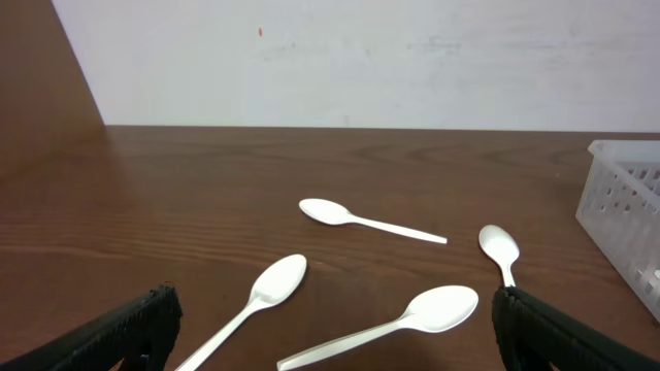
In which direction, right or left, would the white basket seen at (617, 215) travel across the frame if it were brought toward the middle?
Left.
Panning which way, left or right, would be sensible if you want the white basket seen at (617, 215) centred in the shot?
Right.
